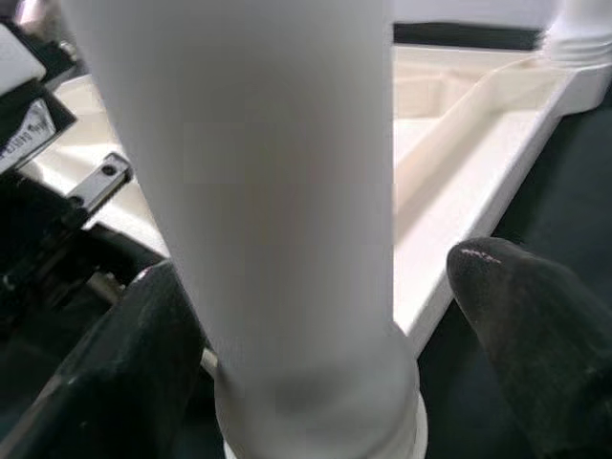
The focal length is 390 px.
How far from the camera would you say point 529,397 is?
6.8 centimetres

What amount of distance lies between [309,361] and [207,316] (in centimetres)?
1.9

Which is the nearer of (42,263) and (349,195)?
(349,195)

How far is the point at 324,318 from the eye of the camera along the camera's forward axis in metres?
0.06

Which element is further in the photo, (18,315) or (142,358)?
(18,315)

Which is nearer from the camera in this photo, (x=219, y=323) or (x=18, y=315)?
(x=219, y=323)

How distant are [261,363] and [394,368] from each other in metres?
0.03

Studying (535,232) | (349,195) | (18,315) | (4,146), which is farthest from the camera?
(535,232)

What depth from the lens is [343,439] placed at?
0.07 m

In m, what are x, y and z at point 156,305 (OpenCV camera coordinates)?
(-0.026, 0.014, 0.067)

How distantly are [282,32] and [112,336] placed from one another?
0.174ft

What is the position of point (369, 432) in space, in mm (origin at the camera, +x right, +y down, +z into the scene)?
(12, 41, 76)

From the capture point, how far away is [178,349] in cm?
6.9

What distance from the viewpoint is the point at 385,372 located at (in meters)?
0.08

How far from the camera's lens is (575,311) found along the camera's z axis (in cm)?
6.3

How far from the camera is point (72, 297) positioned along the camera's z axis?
13.8 centimetres

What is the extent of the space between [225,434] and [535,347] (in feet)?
0.20

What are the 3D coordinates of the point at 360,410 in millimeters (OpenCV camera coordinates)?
(11, 36, 75)

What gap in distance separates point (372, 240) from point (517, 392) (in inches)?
1.59

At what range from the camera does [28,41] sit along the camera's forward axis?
9.5 centimetres

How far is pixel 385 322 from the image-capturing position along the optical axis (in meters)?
0.08

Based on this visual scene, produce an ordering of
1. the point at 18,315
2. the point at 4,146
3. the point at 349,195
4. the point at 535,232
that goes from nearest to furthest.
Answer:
the point at 349,195, the point at 4,146, the point at 18,315, the point at 535,232
